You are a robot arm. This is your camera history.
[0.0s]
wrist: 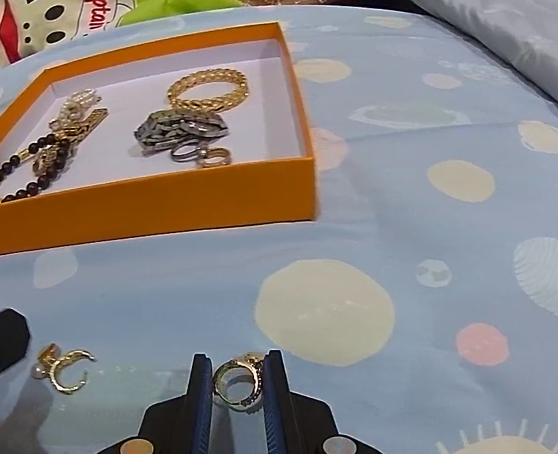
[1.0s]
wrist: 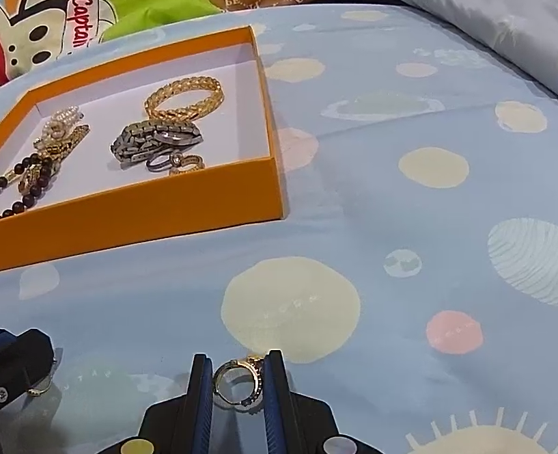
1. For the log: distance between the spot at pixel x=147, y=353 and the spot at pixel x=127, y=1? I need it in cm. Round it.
~50 cm
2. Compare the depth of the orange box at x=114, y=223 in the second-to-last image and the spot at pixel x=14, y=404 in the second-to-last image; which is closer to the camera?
The spot at pixel x=14, y=404 in the second-to-last image.
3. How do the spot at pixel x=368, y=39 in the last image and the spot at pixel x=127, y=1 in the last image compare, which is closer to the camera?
The spot at pixel x=368, y=39 in the last image is in front.
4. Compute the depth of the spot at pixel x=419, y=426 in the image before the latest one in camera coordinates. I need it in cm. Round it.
Estimated at 11 cm.
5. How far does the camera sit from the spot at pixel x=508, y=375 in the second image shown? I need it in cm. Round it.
12 cm or so.
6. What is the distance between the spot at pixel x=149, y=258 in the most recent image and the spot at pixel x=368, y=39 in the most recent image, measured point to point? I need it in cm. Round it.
Estimated: 28 cm.
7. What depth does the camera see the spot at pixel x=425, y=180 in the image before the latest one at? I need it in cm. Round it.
20 cm or so.
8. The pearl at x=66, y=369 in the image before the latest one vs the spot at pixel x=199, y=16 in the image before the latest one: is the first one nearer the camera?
yep
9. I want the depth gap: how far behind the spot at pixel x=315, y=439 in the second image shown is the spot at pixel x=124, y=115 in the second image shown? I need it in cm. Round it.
Estimated 22 cm.
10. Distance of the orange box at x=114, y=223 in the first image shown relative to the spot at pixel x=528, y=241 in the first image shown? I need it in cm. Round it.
I'd say 18 cm.
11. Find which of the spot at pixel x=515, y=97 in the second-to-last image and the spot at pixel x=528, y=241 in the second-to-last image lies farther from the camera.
The spot at pixel x=515, y=97 in the second-to-last image is the farther one.
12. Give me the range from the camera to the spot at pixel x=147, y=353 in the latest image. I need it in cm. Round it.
Close to 14 cm.
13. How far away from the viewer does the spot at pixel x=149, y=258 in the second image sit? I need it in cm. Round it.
Around 18 cm.
